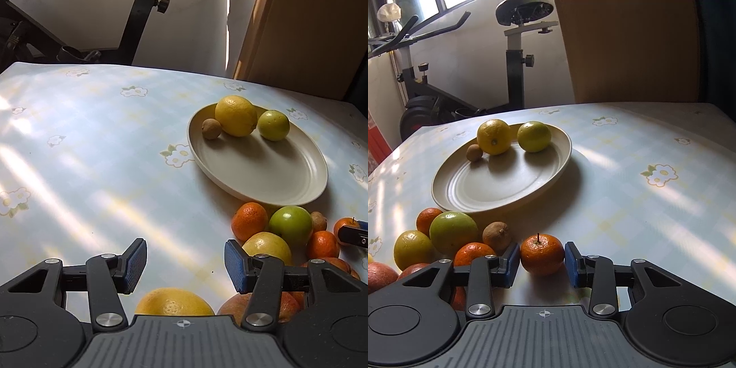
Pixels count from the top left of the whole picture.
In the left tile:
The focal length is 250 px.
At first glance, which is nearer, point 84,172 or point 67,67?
point 84,172

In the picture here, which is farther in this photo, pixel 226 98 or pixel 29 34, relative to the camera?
pixel 29 34

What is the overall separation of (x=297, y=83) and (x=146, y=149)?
0.455 meters

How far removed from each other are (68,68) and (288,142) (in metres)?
0.432

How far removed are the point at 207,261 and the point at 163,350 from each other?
183mm

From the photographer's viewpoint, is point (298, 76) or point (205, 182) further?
point (298, 76)

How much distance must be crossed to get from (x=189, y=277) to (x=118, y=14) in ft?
3.486

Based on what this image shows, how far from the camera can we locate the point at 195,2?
87.2 cm

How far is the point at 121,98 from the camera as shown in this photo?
38.4 cm

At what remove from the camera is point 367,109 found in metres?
0.570

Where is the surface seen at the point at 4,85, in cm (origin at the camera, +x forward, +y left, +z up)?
(37.5, 34.6, 19.0)

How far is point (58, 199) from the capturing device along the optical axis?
0.799 feet

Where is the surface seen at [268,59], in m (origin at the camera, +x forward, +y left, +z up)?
(0.506, -0.190, 0.283)

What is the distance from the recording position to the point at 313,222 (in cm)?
25.1

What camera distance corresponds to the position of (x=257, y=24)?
45.0 cm

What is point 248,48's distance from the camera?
1.676 feet

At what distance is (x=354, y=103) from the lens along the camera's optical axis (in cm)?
59.2

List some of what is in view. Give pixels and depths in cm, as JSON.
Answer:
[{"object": "table", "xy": [69, 165], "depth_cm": 27.6}, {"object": "exercise bike", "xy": [1, 42], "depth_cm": 59.7}, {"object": "wooden panel", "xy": [308, 21], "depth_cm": 42.6}, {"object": "yellow citrus", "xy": [174, 303], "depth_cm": 15.1}]
